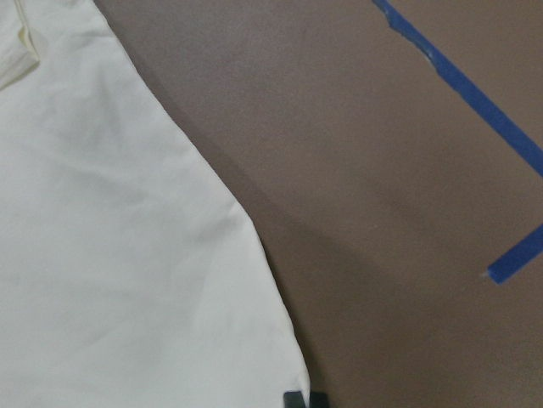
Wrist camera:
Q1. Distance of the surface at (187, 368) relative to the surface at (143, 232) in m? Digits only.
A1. 0.082

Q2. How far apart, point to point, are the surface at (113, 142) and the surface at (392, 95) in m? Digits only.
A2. 0.174

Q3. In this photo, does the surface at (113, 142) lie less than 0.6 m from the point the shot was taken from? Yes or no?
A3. yes

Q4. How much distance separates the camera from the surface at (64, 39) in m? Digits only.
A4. 0.272

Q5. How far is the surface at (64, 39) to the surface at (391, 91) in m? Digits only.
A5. 0.224

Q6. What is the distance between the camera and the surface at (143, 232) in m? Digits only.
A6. 0.235

